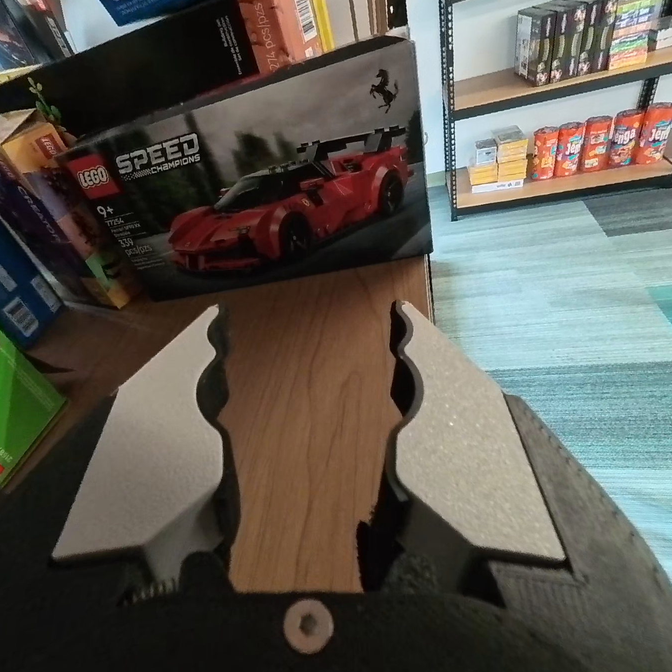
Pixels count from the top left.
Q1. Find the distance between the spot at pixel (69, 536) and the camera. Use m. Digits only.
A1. 0.059

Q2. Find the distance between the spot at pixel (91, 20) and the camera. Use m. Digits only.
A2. 0.566

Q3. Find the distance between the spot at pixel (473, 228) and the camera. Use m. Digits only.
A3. 2.619

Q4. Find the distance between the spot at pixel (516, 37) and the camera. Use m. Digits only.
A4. 2.560

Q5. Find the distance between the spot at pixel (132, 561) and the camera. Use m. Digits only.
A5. 0.058

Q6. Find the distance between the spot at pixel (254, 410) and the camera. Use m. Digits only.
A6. 0.242

